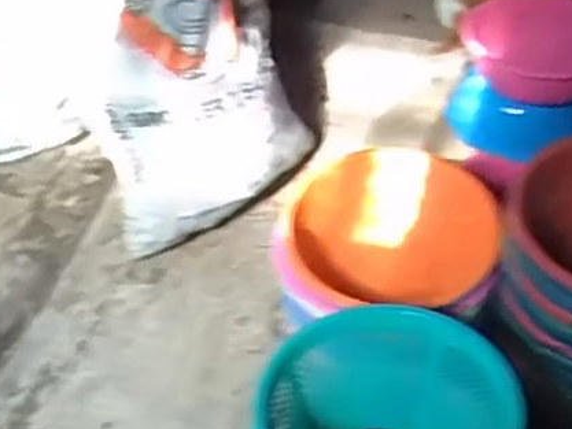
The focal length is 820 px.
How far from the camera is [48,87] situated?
1.964 m

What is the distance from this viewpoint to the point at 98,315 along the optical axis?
1826 millimetres

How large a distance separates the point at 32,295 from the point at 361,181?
0.881 meters

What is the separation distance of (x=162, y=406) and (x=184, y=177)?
47.2 cm

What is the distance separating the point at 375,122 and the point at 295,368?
1.109 meters

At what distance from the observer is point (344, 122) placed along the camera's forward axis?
2058mm

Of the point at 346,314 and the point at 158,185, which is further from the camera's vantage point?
the point at 158,185

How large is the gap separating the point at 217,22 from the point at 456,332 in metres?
0.871

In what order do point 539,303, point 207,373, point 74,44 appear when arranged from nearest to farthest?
point 539,303
point 207,373
point 74,44

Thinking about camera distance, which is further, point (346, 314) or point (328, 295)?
point (328, 295)

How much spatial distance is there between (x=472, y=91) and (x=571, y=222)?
700mm

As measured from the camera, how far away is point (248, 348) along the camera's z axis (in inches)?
67.18

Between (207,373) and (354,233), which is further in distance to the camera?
(207,373)

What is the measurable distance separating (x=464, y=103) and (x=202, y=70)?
0.631m

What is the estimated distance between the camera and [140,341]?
1798 millimetres

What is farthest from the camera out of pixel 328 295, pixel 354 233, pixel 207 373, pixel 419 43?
pixel 419 43

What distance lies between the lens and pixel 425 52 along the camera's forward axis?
2299 mm

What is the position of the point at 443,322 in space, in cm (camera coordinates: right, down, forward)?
(22.4, 15.4, 115.2)

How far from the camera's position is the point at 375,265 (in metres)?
1.449

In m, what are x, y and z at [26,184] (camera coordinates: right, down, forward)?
(-0.635, -0.074, 2.082)

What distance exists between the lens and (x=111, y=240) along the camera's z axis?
6.382 ft

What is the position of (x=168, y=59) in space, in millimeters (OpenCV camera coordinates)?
(-234, -310, 1663)

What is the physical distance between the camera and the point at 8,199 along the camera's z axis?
6.771 feet
